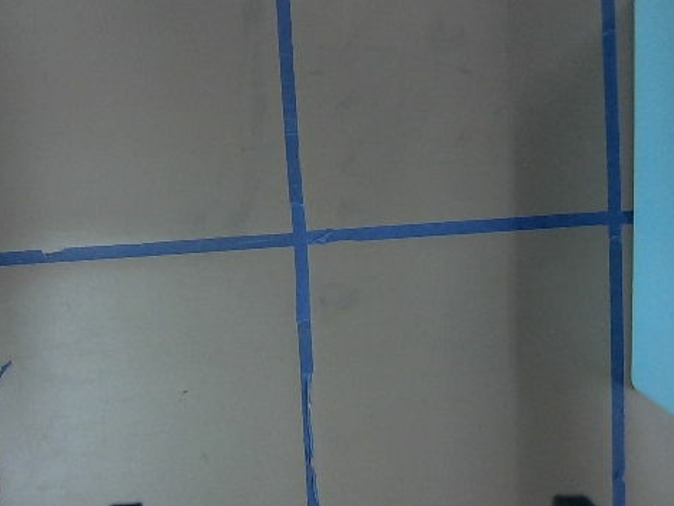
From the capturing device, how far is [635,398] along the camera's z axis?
0.531 meters

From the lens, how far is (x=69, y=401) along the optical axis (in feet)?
1.618

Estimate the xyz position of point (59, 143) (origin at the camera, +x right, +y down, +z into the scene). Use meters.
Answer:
(-0.203, -0.081, 0.480)

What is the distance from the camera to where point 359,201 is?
1.648ft

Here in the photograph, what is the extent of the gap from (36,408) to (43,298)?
8.5cm

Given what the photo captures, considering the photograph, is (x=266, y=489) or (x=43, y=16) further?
(x=266, y=489)

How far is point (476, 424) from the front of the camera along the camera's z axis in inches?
20.55

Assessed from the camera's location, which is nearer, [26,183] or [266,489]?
[26,183]

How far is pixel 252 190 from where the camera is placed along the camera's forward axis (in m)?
0.495

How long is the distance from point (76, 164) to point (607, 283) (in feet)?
1.339

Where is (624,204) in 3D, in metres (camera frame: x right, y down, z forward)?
(0.216, -0.036, 0.520)

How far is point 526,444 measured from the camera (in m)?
0.526

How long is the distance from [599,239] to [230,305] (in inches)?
11.18

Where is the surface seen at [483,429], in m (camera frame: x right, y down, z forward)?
(0.113, 0.137, 0.523)

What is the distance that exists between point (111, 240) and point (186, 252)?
2.20 inches

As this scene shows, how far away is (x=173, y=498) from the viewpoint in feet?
1.657

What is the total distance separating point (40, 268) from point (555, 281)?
1.271ft

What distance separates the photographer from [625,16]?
1.675ft

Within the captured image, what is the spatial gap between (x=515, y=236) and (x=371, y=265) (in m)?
0.111

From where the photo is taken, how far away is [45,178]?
481 millimetres
